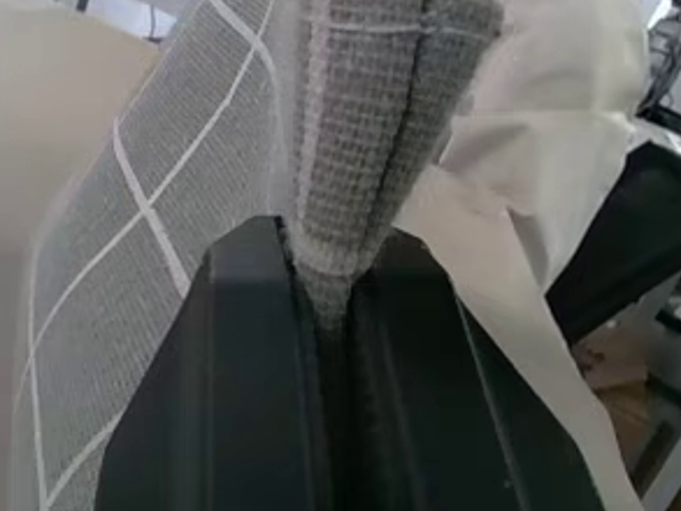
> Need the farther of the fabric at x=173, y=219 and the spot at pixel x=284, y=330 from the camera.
I think the fabric at x=173, y=219.
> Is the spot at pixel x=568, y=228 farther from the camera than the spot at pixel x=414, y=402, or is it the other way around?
The farther one is the spot at pixel x=568, y=228.
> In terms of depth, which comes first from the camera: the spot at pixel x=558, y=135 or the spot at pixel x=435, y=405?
The spot at pixel x=435, y=405 is nearer.
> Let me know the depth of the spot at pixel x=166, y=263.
Looks like 15.2 centimeters.
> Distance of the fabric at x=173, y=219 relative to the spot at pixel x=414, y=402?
That's roughly 9.7 centimeters.
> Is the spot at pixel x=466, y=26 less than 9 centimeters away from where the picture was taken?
yes
